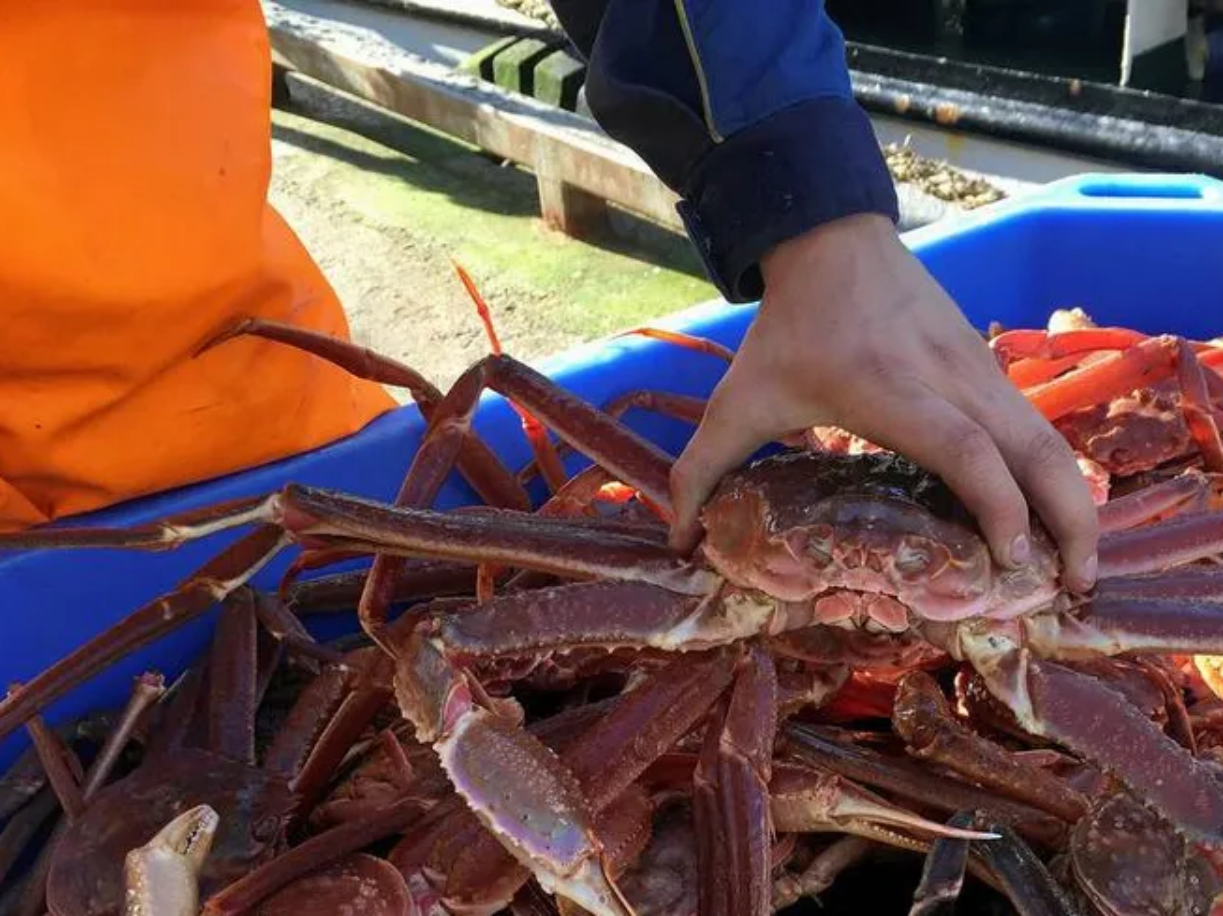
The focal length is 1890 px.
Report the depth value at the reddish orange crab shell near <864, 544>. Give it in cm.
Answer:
71 cm
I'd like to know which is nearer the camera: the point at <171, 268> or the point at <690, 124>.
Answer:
The point at <690, 124>
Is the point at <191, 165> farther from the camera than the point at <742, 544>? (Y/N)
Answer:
Y
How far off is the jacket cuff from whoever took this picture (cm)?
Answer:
73 cm
